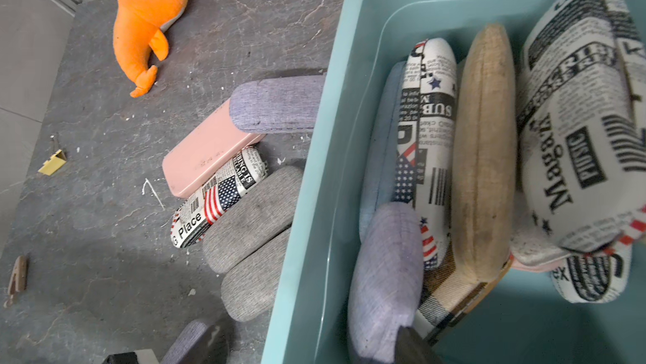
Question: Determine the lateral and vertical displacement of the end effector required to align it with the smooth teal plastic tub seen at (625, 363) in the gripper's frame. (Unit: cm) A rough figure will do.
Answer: Right by 21 centimetres and down by 10 centimetres

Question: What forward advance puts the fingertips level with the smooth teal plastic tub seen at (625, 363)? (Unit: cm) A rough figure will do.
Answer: 6 centimetres

